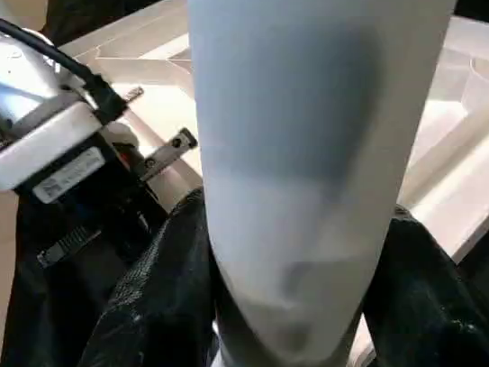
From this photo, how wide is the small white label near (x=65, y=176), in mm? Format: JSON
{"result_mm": 10}
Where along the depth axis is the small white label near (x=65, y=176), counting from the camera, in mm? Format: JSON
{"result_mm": 169}
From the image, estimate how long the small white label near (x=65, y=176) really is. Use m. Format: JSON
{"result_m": 0.035}
